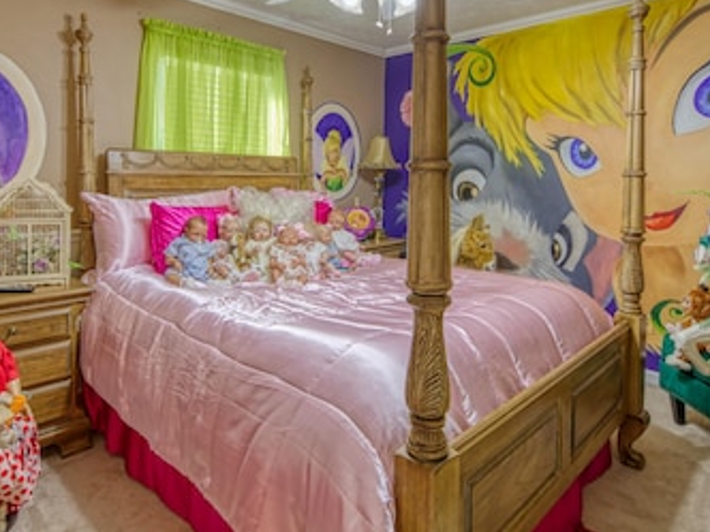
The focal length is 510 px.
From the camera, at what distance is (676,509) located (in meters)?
2.31

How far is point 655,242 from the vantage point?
349 centimetres

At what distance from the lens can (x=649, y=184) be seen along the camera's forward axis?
3485mm

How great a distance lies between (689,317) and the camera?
3.04m

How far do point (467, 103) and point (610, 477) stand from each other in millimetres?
2903

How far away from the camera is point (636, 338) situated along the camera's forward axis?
8.34ft

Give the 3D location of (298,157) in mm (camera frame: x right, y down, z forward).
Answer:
(-466, -908, 4023)

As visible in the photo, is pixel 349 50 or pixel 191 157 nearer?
pixel 191 157

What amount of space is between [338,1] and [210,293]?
139 cm

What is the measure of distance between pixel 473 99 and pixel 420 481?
356cm

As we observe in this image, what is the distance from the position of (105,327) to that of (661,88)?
143 inches

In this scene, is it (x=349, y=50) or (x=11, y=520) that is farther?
(x=349, y=50)

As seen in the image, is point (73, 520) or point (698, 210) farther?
point (698, 210)

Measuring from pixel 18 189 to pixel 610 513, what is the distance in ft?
9.94

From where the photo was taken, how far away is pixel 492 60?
13.2 feet

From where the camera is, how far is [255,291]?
2.44 meters

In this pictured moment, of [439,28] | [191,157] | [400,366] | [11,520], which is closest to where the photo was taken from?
[439,28]

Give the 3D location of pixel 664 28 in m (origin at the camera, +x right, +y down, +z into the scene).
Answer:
(2.03, -1.58, 3.24)

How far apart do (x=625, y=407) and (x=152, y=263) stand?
247 cm

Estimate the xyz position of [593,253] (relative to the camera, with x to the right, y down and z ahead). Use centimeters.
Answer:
(171, -13, 376)

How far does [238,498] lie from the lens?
1.64 m

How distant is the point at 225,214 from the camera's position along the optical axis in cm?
288

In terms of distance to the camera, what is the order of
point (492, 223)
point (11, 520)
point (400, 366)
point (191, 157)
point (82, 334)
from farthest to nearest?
point (492, 223) → point (191, 157) → point (82, 334) → point (11, 520) → point (400, 366)
